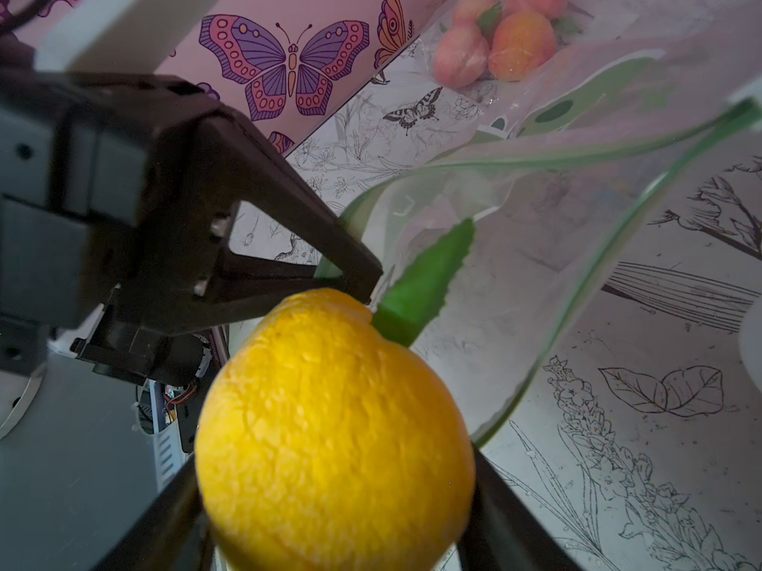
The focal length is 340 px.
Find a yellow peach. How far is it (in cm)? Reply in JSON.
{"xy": [331, 426], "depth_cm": 6.7}
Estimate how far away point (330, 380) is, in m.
0.070
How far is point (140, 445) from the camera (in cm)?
43.9
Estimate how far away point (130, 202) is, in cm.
7.1
